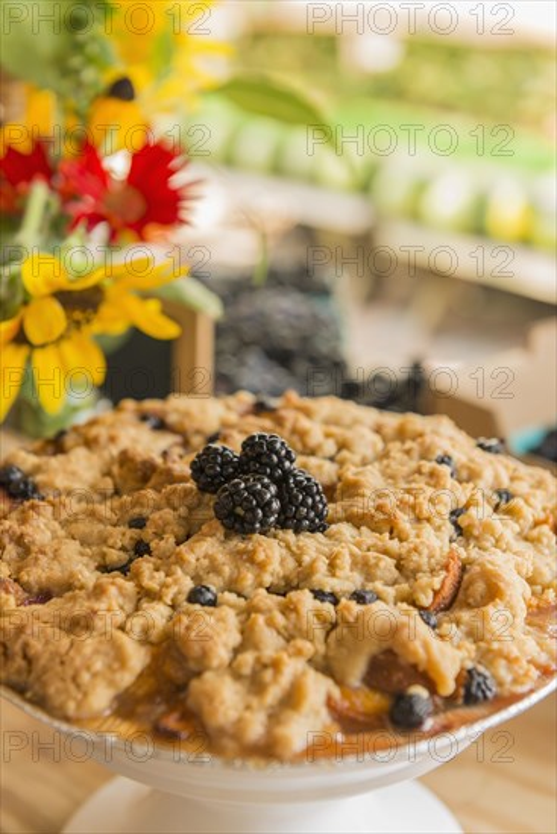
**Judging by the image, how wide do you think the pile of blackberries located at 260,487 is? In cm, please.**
Approx. 5.8 cm.

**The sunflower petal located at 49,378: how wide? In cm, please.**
Approx. 1.4 cm.

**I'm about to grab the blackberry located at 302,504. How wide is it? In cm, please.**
Approx. 1.8 cm.

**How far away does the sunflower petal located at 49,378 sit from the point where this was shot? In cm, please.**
Approx. 80.5 cm.

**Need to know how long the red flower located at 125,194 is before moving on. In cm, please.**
Approx. 6.3 cm.

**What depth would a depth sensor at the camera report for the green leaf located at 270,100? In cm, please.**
Approx. 93.3 cm.

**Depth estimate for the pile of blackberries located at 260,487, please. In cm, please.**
Approx. 68.0 cm.

